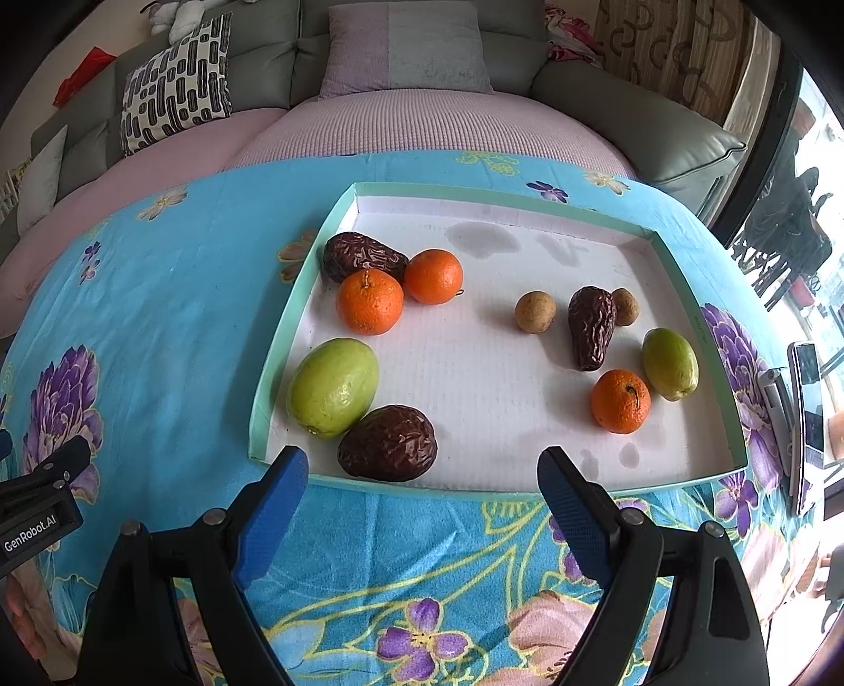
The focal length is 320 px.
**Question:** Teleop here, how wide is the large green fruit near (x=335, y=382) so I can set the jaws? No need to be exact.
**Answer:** The real-world width of the large green fruit near (x=335, y=382) is close to 4 cm.

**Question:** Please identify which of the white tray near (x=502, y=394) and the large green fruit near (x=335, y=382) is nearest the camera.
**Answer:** Weighing the white tray near (x=502, y=394) against the large green fruit near (x=335, y=382) for camera distance, the nearer is the large green fruit.

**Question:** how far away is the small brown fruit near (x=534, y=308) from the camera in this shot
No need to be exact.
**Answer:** The distance from the camera to the small brown fruit near (x=534, y=308) is 18 cm.

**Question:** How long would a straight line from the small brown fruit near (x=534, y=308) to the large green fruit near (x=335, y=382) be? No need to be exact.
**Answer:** Between the small brown fruit near (x=534, y=308) and the large green fruit near (x=335, y=382), the distance is 12 cm.

